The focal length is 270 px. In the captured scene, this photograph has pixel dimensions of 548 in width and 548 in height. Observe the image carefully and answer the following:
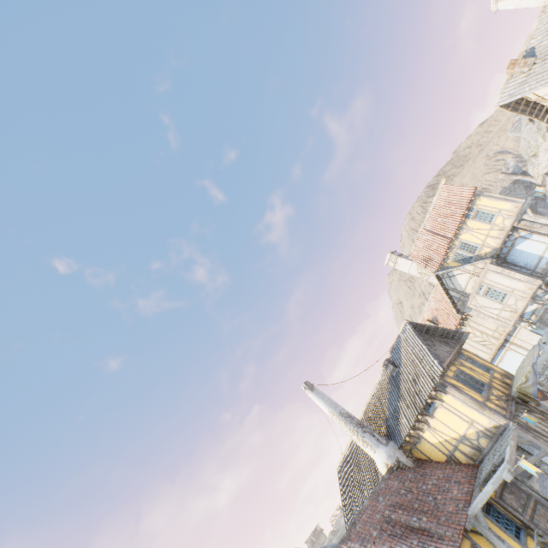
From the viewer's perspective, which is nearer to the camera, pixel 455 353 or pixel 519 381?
pixel 519 381

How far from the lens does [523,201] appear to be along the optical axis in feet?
62.1

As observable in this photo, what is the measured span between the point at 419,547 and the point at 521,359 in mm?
18068

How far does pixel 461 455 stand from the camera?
1310cm

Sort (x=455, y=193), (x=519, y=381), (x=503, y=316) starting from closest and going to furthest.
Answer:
1. (x=519, y=381)
2. (x=503, y=316)
3. (x=455, y=193)

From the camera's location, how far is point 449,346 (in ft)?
55.0

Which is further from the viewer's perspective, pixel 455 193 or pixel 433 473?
pixel 455 193

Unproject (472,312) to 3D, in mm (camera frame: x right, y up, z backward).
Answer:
(15339, -2949, -21203)

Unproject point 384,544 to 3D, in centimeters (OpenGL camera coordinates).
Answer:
(410, -998, -1012)

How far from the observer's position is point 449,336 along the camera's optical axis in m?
17.8

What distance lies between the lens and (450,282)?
72.5ft

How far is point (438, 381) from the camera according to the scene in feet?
44.2

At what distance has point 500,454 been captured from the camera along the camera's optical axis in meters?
10.7

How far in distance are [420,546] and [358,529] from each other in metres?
2.36

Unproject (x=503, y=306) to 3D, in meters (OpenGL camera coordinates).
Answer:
(16.54, -2.32, -19.78)

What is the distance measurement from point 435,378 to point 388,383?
454cm

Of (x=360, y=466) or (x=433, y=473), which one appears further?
(x=360, y=466)

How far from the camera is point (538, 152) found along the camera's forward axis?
4503cm

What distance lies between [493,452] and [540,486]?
20.6 feet

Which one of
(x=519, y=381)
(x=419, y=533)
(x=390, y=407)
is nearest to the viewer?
(x=419, y=533)

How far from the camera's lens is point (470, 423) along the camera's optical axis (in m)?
12.7

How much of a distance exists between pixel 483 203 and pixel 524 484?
1737 centimetres

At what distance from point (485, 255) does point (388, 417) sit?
1410 cm
